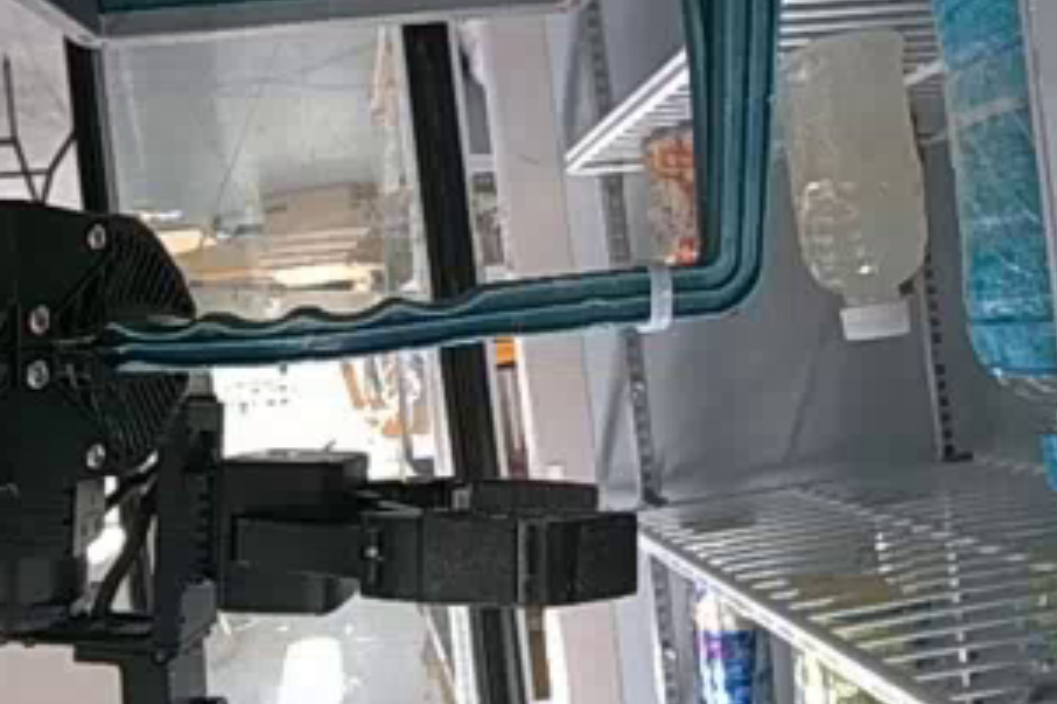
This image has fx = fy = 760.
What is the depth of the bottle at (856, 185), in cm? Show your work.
Real span ~ 14.9 cm
Edge pixels: (834, 38), (880, 336)
Apparent span = sqrt((880 - 834)**2 + (336 - 38)**2) = 302 px
Distance from the camera = focal length * real span / apparent span = 760 * 14.9 / 302 = 37.5 cm
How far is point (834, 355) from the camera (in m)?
0.620
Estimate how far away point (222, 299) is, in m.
0.869
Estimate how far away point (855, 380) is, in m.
0.619
